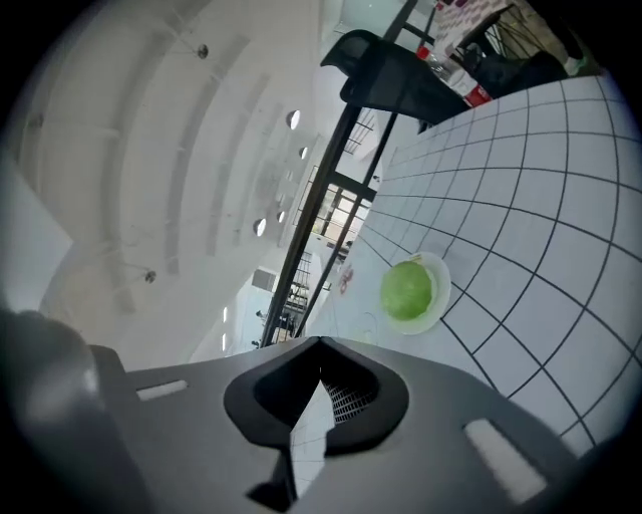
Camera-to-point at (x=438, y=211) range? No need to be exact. Around 0.25 m.
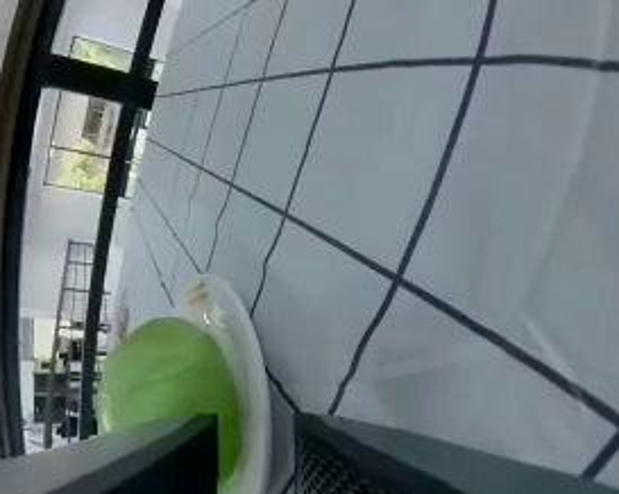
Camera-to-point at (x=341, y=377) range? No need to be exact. Around 0.12 m.
